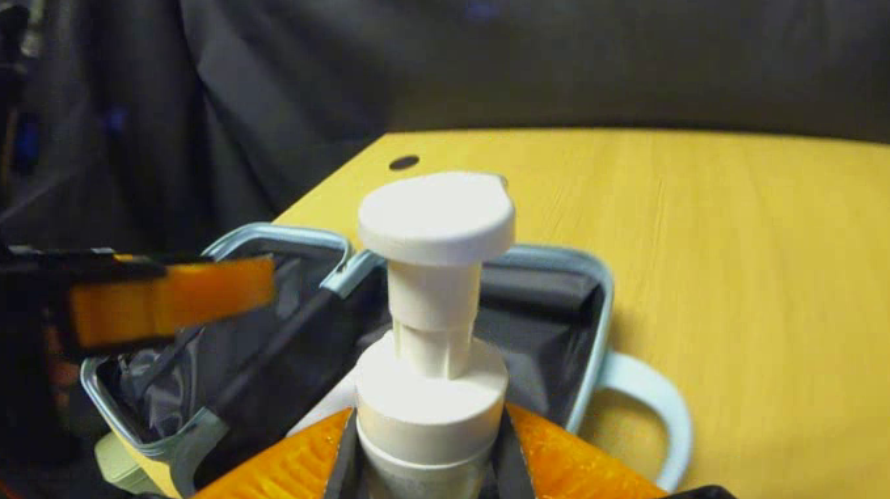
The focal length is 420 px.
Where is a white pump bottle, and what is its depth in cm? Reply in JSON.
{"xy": [434, 221], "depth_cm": 8.4}
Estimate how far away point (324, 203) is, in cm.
66.7
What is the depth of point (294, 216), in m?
0.659
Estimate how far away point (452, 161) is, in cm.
66.7
